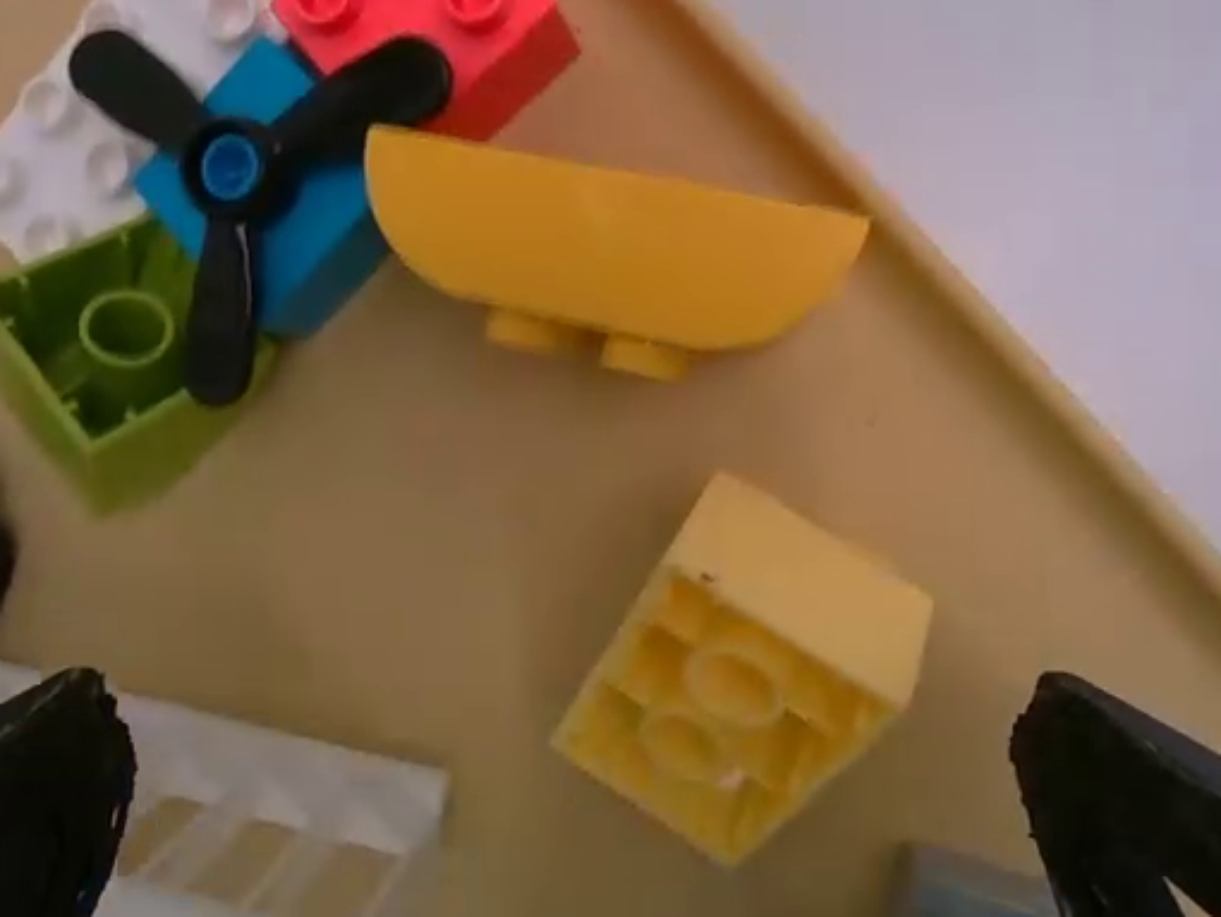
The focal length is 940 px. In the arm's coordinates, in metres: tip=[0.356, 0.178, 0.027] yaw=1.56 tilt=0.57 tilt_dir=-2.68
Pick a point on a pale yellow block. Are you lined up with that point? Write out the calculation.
Pale yellow block: pixel (764, 654)
Where the gripper would land: (626, 657)
Offset right in the image ≈ 0.018 m
Offset up in the image ≈ 0.002 m
Image right, in the arm's axes = (cos(yaw), sin(yaw)) = (cos(1.56), sin(1.56)) = (0.011, 1.000)
Image up, in the arm's axes = (-sin(yaw), cos(yaw)) = (-1.000, 0.011)
Move = offset right · image right + offset up · image up = 0.018 · (0.011, 1.000) + 0.002 · (-1.000, 0.011) = (-0.002, 0.018) m
Target = tip + move = (0.356, 0.178) + (-0.002, 0.018) = (0.354, 0.196) m
Length of the move = √((-0.002)² + 0.018²) = 0.018 m
Lined up (within 0.02 m)? 0.018 < 0.02, so yes
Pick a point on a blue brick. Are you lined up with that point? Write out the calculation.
Blue brick: pixel (324, 252)
Where the gripper would land: (626, 657)
Offset right in the image ≈ -0.045 m
Offset up in the image ≈ 0.057 m
Image right, in the arm's axes = (cos(yaw), sin(yaw)) = (cos(1.56), sin(1.56)) = (0.011, 1.000)
Image up, in the arm's axes = (-sin(yaw), cos(yaw)) = (-1.000, 0.011)
Move = offset right · image right + offset up · image up = -0.045 · (0.011, 1.000) + 0.057 · (-1.000, 0.011) = (-0.057, -0.044) m
Target = tip + move = (0.356, 0.178) + (-0.057, -0.044) = (0.299, 0.134) m
Length of the move = √((-0.057)² + (-0.044)²) = 0.072 m
Lined up (within 0.02 m)? 0.072 ≥ 0.02, so no
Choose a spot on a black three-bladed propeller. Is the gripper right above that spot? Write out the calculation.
Black three-bladed propeller: pixel (243, 168)
Where the gripper would land: (626, 657)
Offset right in the image ≈ -0.055 m
Offset up in the image ≈ 0.068 m
Image right, in the arm's axes = (cos(yaw), sin(yaw)) = (cos(1.56), sin(1.56)) = (0.011, 1.000)
Image up, in the arm's axes = (-sin(yaw), cos(yaw)) = (-1.000, 0.011)
Move = offset right · image right + offset up · image up = -0.055 · (0.011, 1.000) + 0.068 · (-1.000, 0.011) = (-0.069, -0.054) m
Target = tip + move = (0.356, 0.178) + (-0.069, -0.054) = (0.287, 0.124) m
Length of the move = √((-0.069)² + (-0.054)²) = 0.088 m
Lined up (within 0.02 m)? 0.088 ≥ 0.02, so no
